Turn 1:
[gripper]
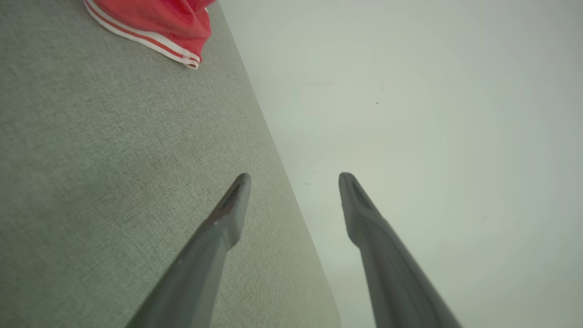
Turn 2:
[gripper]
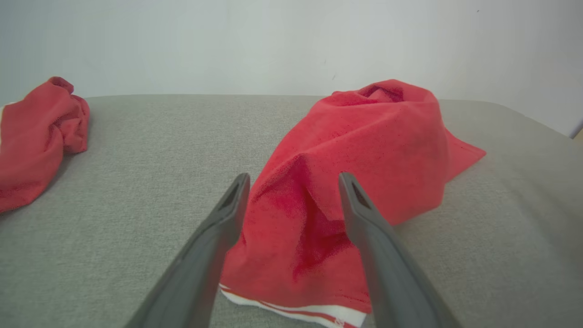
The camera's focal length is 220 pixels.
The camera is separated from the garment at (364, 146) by 141 mm.
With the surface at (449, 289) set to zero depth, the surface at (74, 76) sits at 331 mm.
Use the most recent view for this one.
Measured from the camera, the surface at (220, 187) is 217 mm away.
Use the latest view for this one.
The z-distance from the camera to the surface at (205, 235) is 72 mm.
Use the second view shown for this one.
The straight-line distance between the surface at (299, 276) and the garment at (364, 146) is 92 mm.
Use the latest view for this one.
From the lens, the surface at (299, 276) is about 137 mm away.
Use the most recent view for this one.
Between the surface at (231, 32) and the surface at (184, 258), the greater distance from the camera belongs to the surface at (231, 32).
